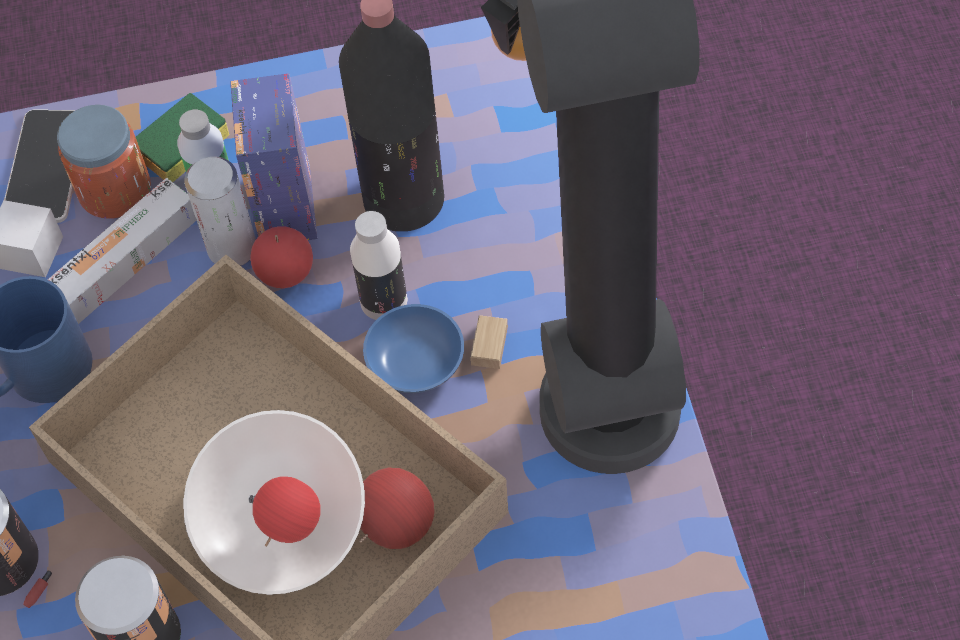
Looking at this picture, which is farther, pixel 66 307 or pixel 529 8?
pixel 66 307

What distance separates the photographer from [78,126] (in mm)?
1768

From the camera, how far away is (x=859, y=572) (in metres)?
2.37

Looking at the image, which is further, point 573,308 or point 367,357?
point 367,357

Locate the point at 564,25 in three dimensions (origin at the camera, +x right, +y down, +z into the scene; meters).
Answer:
(0.061, -0.213, 1.228)

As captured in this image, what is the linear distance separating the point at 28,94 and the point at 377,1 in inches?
57.72

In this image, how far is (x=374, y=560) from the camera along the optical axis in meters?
1.62

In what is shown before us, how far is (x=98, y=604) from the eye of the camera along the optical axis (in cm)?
149.1

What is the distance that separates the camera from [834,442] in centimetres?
247.4

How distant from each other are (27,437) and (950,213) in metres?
1.56

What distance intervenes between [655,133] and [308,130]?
2.093ft

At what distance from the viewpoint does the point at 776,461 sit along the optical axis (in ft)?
8.08

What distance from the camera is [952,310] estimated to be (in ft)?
8.46

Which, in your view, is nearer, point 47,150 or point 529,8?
point 529,8

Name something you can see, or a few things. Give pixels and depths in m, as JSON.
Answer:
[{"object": "bowl", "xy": [414, 348], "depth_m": 1.733}, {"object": "can", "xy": [220, 209], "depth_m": 1.702}]

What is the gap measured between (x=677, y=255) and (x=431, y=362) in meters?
1.00

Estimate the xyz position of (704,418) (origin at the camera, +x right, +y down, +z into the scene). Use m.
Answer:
(0.331, 0.145, 2.503)

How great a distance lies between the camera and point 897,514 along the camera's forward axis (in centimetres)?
241.2
